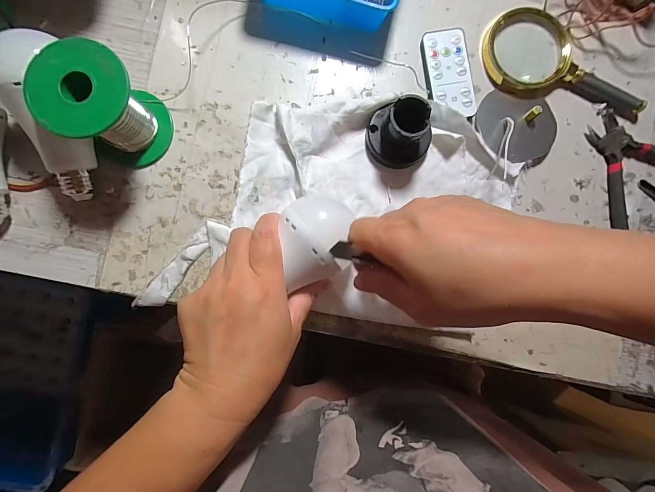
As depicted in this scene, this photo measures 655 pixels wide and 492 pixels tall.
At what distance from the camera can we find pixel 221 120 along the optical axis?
0.286 metres

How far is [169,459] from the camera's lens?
0.183 metres

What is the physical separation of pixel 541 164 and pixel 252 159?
10.74 inches

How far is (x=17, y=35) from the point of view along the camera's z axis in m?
0.226

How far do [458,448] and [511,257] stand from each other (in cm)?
14.4

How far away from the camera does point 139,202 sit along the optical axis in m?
0.279

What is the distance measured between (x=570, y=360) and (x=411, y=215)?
9.74 inches

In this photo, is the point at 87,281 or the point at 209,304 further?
the point at 87,281

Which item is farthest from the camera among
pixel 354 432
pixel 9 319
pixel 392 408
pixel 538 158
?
pixel 9 319

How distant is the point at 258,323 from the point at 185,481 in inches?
3.91

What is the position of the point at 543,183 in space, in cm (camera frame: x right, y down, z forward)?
(20.7, -5.9, 29.9)

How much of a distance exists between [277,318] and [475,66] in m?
0.297

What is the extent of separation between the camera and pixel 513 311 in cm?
14.0

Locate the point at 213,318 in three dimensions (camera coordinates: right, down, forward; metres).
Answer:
(-0.072, 0.046, 0.199)

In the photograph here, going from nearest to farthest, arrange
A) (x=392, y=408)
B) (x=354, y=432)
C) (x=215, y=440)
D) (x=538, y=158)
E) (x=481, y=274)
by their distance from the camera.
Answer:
1. (x=481, y=274)
2. (x=215, y=440)
3. (x=354, y=432)
4. (x=392, y=408)
5. (x=538, y=158)

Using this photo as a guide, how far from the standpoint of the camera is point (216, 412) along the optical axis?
0.614ft

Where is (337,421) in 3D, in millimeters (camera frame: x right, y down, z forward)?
(8, 140, 251)

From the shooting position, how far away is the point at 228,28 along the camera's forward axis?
0.292m

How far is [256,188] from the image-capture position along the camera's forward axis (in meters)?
0.278

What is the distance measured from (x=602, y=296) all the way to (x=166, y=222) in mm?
300

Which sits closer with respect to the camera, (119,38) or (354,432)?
(354,432)

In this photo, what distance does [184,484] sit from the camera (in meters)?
0.185

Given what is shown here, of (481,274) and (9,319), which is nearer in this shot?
(481,274)
